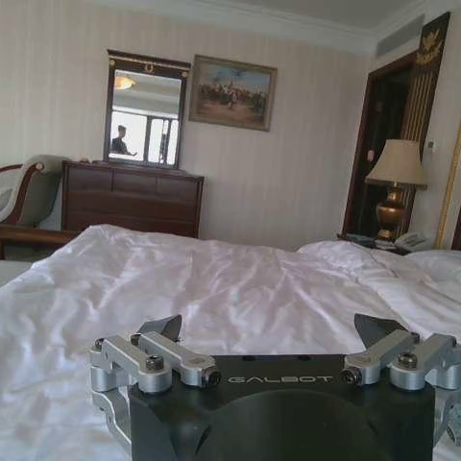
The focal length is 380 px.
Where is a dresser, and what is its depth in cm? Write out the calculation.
Position in the image: (143, 199)
Edges: (63, 195), (200, 202)
Size in pixels = √((200 - 63)² + (202 - 195)²) = 137 px
Real size ≈ 109.6 cm
Distance from the camera = focal length × real size / size in pixels = 380 × 109.6 / 137 = 304.0 cm
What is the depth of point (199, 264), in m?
1.315
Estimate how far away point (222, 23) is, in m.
3.388
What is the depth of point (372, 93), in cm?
356.1
